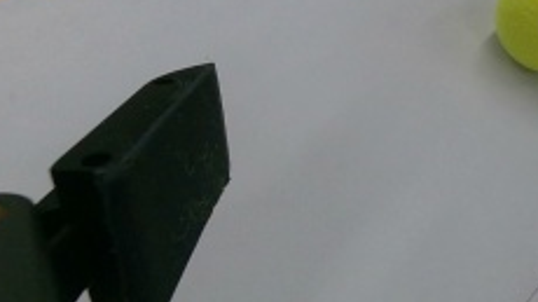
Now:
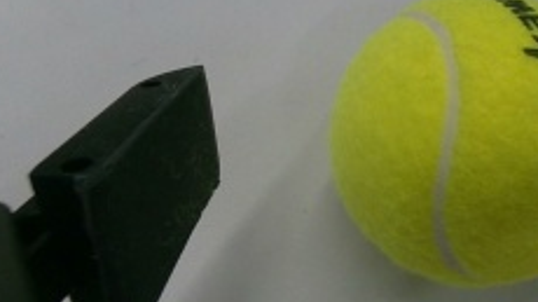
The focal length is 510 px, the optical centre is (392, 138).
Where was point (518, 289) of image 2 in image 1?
out of view
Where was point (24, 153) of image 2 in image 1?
[359, 11]
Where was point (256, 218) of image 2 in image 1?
[453, 49]
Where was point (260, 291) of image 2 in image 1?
[457, 72]
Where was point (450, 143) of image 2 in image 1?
out of view
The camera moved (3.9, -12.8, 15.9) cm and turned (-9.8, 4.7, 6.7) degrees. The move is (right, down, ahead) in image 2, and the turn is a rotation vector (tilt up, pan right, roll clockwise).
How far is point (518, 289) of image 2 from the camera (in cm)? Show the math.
In image 1: out of view, so can't triangulate
Depth ≈ 13.8 cm
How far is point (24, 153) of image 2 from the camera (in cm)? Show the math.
In image 1: (359, 11)
Lens distortion: small
With the camera's turn undone = (359, 11) rotated by (9.8, -4.7, -6.7) degrees = (292, -81)
Parallax in x = 292 - 24 = 268 px
Pixels from centre = 292 - 392 = -100 px
Depth = (focal length · move right - pixels from centre · move ahead) / parallax = (510 · 3.9 - (-100) · 15.9) / 268 = (1989 - (-1590)) / 268 = 3579 / 268 = 13.4 cm
